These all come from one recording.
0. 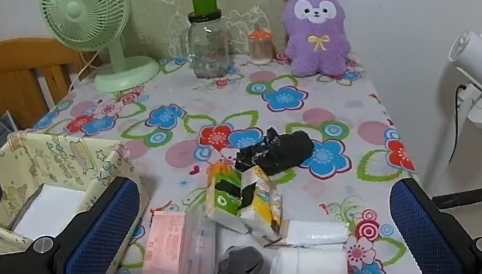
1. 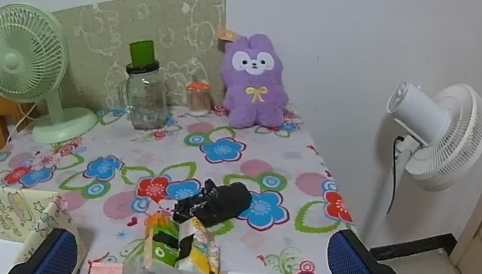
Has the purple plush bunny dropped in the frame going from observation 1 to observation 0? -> no
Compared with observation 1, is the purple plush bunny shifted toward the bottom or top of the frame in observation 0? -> top
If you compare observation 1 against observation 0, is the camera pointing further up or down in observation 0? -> down
